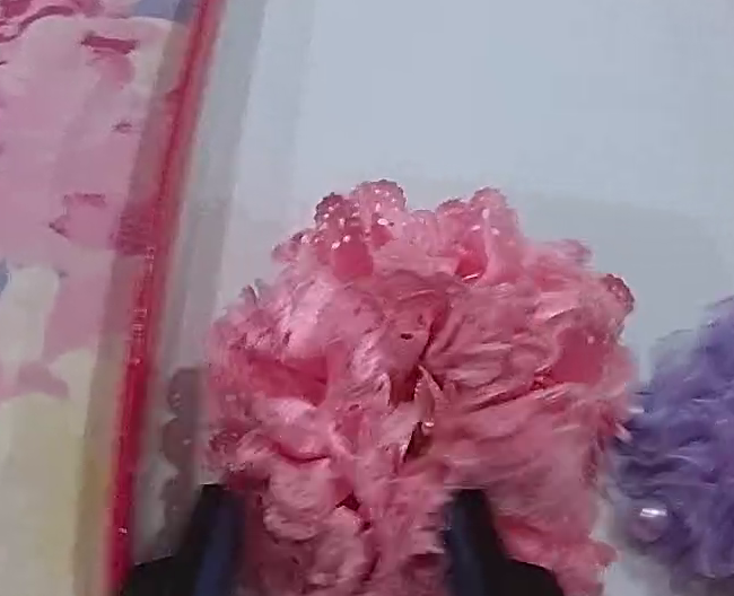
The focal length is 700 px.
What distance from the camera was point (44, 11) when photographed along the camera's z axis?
16.0 centimetres

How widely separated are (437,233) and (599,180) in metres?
0.081

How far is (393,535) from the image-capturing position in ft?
0.365

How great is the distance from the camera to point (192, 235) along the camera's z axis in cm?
14.9

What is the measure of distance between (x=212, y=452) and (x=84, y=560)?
3.4 cm

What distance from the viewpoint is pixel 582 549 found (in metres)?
0.125

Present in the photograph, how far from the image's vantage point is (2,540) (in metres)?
0.118

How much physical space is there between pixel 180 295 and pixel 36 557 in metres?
0.062

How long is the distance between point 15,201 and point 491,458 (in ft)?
0.377

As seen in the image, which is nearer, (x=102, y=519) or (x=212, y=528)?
(x=212, y=528)

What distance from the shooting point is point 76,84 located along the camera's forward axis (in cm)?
15.6

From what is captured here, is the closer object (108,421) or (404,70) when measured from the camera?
(108,421)

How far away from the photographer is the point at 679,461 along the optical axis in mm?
147

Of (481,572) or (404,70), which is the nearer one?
(481,572)

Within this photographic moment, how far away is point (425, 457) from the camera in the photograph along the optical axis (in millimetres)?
115

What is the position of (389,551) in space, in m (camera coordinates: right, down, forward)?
(0.004, 0.042, 0.111)

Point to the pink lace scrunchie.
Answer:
(417, 400)

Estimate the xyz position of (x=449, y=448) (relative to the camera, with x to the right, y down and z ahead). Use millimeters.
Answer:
(14, 25, 115)
